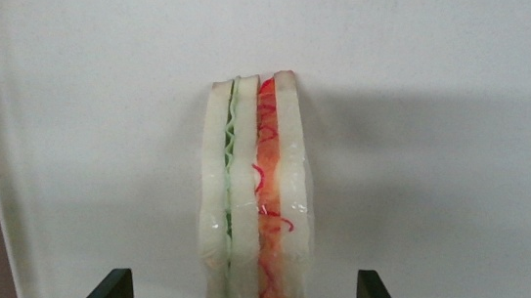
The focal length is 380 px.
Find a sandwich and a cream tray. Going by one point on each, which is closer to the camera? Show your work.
Sandwich: pixel (255, 227), depth ≈ 16.6 cm
Cream tray: pixel (430, 61), depth ≈ 20.6 cm
Compare the depths: 16.6 < 20.6
Closer to the camera: sandwich
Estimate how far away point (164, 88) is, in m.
0.215
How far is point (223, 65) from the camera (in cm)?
21.0
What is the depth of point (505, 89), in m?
0.209
